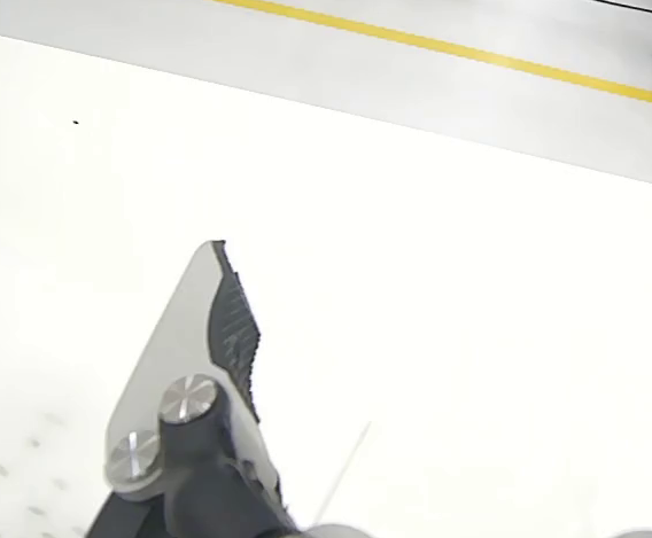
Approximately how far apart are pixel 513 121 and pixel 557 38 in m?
0.714

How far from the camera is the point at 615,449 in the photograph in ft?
0.964

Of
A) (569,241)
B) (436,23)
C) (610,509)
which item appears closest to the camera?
(610,509)

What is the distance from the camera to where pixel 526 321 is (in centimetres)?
34.7

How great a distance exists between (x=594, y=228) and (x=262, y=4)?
215.4 centimetres

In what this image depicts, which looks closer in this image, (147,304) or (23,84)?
(147,304)

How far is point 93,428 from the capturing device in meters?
0.318

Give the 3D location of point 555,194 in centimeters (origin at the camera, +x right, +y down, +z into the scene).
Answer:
(18.8, -6.1, 42.3)

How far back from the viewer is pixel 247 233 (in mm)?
401

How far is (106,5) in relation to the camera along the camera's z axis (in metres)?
2.176

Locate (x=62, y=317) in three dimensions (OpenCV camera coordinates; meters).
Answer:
(-0.150, 0.026, 0.362)

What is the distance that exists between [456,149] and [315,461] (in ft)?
0.923

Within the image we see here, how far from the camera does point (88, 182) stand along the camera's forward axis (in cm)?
43.5

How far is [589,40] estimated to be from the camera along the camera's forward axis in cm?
211.9

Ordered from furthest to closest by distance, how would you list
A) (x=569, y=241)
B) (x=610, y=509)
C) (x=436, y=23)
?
(x=436, y=23) → (x=569, y=241) → (x=610, y=509)

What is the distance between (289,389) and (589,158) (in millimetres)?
1585

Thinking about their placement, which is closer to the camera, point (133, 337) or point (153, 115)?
point (133, 337)

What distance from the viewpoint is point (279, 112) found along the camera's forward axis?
0.490 m

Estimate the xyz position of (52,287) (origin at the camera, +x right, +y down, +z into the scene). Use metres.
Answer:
(-0.162, 0.009, 0.376)

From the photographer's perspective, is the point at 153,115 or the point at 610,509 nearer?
the point at 610,509

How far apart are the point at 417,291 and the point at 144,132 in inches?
10.32

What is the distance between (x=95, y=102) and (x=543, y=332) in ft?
1.337

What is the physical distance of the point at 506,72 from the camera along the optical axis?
6.319ft
